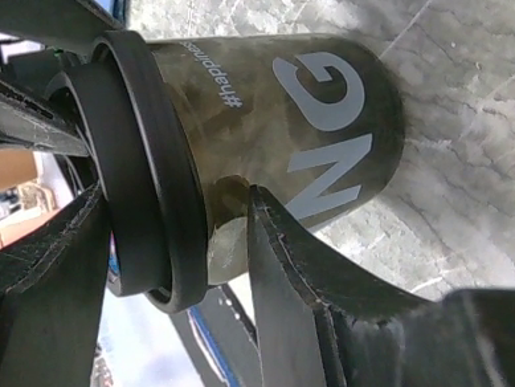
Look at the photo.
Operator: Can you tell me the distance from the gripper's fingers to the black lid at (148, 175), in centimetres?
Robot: 2.4 cm.
